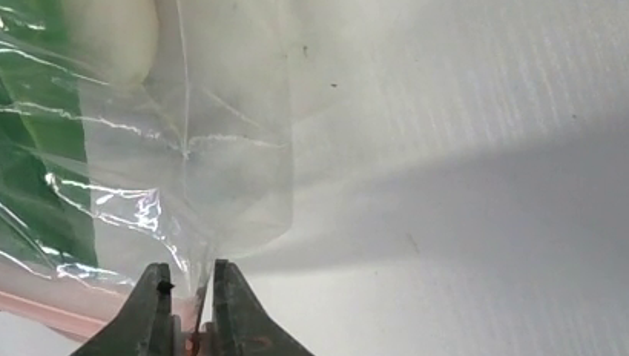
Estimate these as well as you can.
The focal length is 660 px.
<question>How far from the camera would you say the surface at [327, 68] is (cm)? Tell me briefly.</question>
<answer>In this image, the depth of the surface at [327, 68] is roughly 21.0 cm.</answer>
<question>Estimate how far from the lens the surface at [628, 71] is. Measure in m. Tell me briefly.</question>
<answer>Looking through the camera, the surface at [628, 71] is about 0.156 m away.</answer>
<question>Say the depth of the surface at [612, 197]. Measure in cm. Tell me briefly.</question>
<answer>Measured from the camera, the surface at [612, 197] is 16.4 cm away.</answer>
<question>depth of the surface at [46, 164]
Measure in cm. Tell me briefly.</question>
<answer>Measured from the camera, the surface at [46, 164] is 17.9 cm away.</answer>
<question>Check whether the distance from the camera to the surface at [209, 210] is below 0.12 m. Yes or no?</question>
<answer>No</answer>
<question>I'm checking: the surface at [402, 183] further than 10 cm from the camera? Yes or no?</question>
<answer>Yes</answer>
